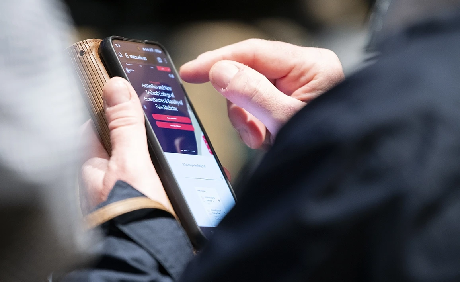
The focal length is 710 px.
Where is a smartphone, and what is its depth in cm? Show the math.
Location: (174, 135)
Endpoints: (130, 40), (213, 233)
Size in pixels = √((213 − 130)² + (233 − 40)²) = 210 px
True size ≈ 14.6 cm
Distance = focal length × true size ÷ size in pixels = 710 × 14.6 ÷ 210 = 49.4 cm
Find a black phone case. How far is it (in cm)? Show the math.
Location: (156, 146)
Endpoints: (115, 36), (203, 244)
Size in pixels = √((203 − 115)² + (244 − 36)²) = 226 px
True size ≈ 14.9 cm
Distance = focal length × true size ÷ size in pixels = 710 × 14.9 ÷ 226 = 46.8 cm
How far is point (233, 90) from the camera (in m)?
0.506
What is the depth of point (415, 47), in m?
0.320
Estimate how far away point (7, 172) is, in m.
0.432
